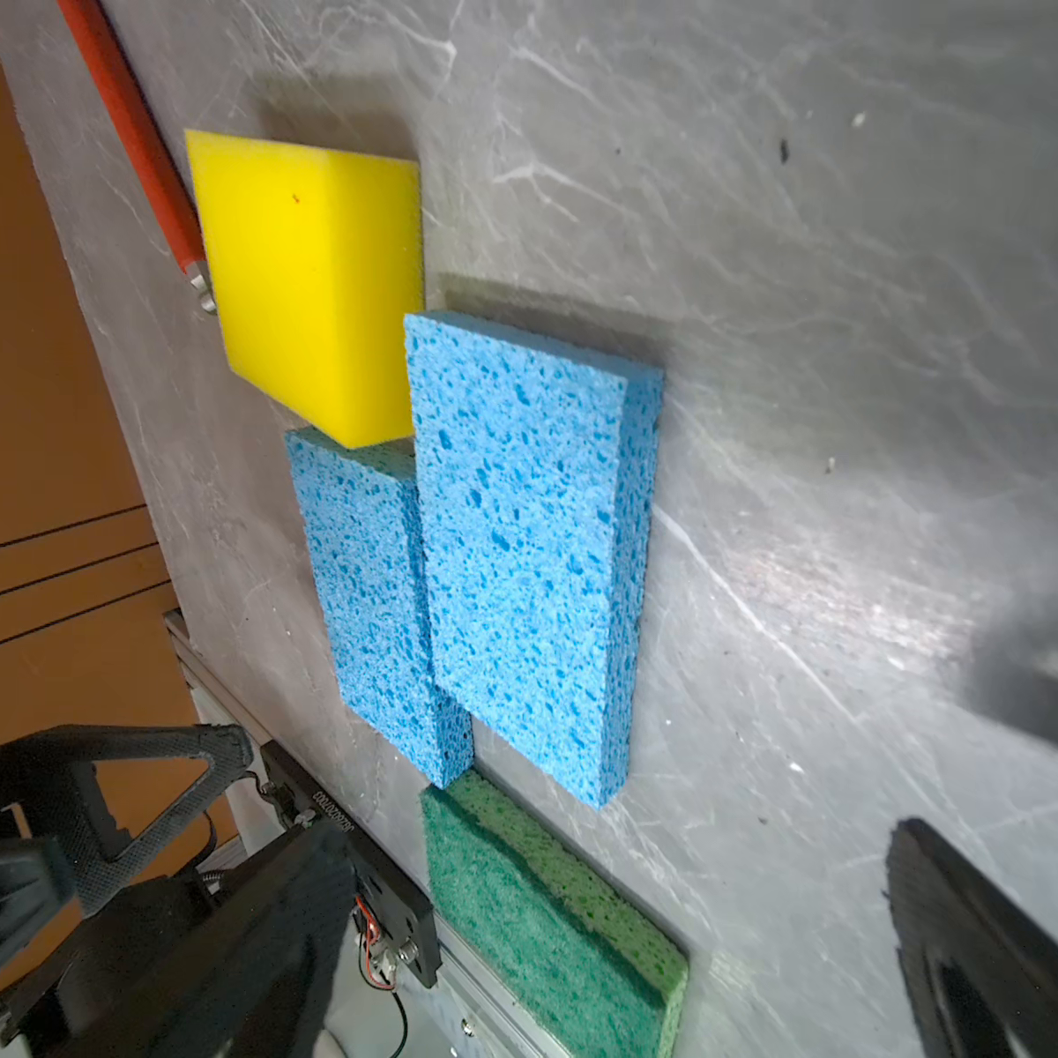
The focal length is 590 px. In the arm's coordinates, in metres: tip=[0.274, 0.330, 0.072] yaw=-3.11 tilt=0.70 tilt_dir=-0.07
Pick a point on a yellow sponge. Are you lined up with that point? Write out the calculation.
Yellow sponge: at (311, 218)
Going straight down, the gripper lands at: (774, 668)
Gap right in the picture ~ -0.122 m
Gap up in the picture ~ 0.089 m
Picture right, in the arm's axes = (cos(yaw), sin(yaw)) = (cos(-3.11), sin(-3.11)) = (-1.000, -0.032)
Picture up, in the arm's axes = (-sin(yaw), cos(yaw)) = (0.032, -1.000)
Move = gap right * picture right + gap up * picture up = -0.122 * (-1.000, -0.032) + 0.089 * (0.032, -1.000) = (0.125, -0.085) m
Goal = tip + move = (0.274, 0.330) + (0.125, -0.085) = (0.399, 0.245) m
Length of the move = sqrt(0.125**2 + (-0.085)**2) = 0.151 m
Lined up (within 0.02 m)? 0.151 >= 0.02, so no
